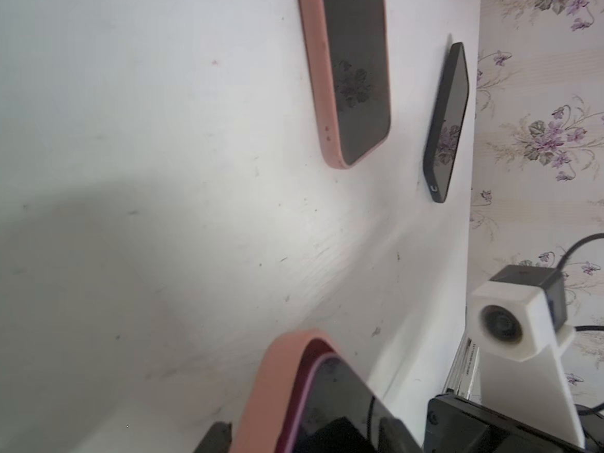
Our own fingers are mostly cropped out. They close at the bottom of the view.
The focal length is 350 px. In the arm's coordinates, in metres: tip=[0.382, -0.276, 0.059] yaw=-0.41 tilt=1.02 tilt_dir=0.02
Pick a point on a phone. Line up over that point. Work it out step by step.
Phone: at (335, 446)
Where the gripper would land: (310, 438)
Gap right in the image: about -0.006 m, after correcting for the viewing angle (in raw pixels, the point is right of the landing spot)
Gap up in the image: about 0.005 m, after correcting for the viewing angle (in raw pixels, the point is below the landing spot)
Image right, in the arm's axes = (cos(yaw), sin(yaw)) = (cos(-0.41), sin(-0.41)) = (0.917, -0.399)
Image up, in the arm's axes = (-sin(yaw), cos(yaw)) = (0.399, 0.917)
Move = gap right * image right + gap up * image up = -0.006 * (0.917, -0.399) + 0.005 * (0.399, 0.917) = (-0.004, 0.007) m
New position = tip + move = (0.382, -0.276) + (-0.004, 0.007) = (0.378, -0.269) m
Distance to move = sqrt((-0.004)^2 + 0.007^2) = 0.008 m
Lined up already (within 0.02 m)? 0.008 < 0.02, so yes
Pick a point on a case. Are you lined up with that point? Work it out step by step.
Case: at (250, 446)
Where the gripper would land: (310, 438)
Gap right in the image: about -0.027 m
Gap up in the image: about 0.014 m, after correcting for the viewing angle (in raw pixels, the point is below the landing spot)
Image right, in the arm's axes = (cos(yaw), sin(yaw)) = (cos(-0.41), sin(-0.41)) = (0.917, -0.399)
Image up, in the arm's axes = (-sin(yaw), cos(yaw)) = (0.399, 0.917)
Move = gap right * image right + gap up * image up = -0.027 * (0.917, -0.399) + 0.014 * (0.399, 0.917) = (-0.019, 0.024) m
New position = tip + move = (0.382, -0.276) + (-0.019, 0.024) = (0.363, -0.252) m
Distance to move = sqrt((-0.019)^2 + 0.024^2) = 0.031 m
Lined up (within 0.02 m)? 0.031 >= 0.02, so no
